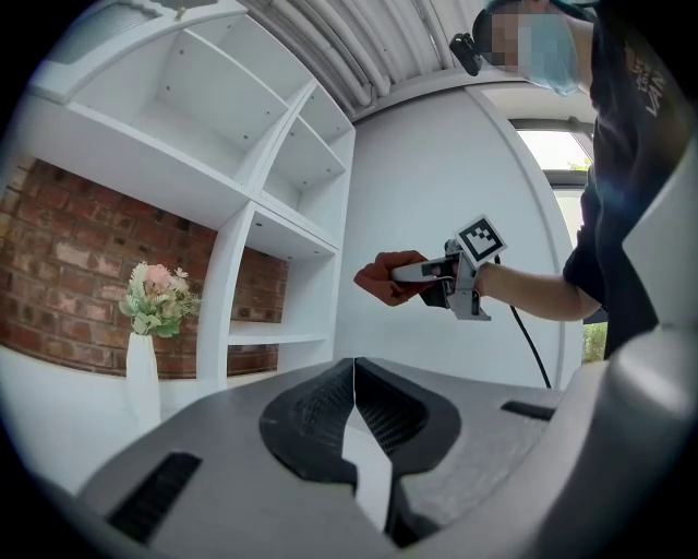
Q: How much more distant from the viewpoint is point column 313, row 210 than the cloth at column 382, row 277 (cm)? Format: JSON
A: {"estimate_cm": 29.3}
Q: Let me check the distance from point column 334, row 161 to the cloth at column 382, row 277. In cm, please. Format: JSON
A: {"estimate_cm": 48.1}
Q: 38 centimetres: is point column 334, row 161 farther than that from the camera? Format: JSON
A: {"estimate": true}
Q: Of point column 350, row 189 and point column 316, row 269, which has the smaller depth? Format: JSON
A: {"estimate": "point column 316, row 269"}
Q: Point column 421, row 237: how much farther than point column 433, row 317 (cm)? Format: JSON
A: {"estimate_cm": 9.6}
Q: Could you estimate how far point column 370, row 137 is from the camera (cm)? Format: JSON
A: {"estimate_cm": 105.8}
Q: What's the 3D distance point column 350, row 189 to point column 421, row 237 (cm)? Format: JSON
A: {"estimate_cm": 60.4}
